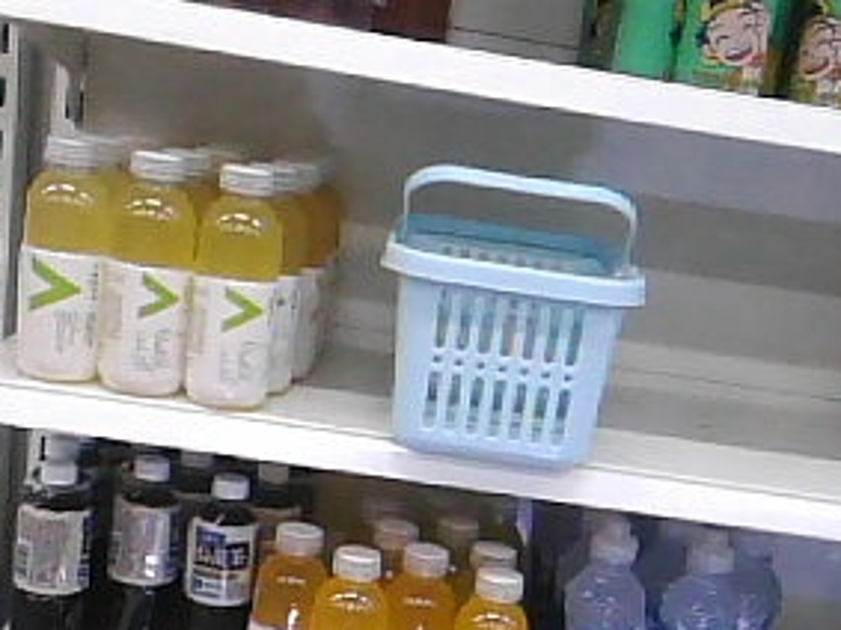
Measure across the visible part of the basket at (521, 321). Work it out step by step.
Physical size ≈ 14.9 cm
Edges: (395, 303), (619, 335)
Apparent size = √((619 − 395)² + (335 − 303)²) = 226 px
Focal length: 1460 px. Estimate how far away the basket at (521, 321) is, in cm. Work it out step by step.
Distance = focal length × physical size ÷ apparent size = 1460 × 14.9 ÷ 226 = 96.3 cm
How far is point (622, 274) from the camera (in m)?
1.005
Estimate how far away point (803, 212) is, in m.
1.451
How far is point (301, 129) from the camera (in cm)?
129.6
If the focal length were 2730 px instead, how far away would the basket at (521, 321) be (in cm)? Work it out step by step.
Distance = focal length × physical size ÷ apparent size = 2730 × 14.9 ÷ 226 = 180.0 cm
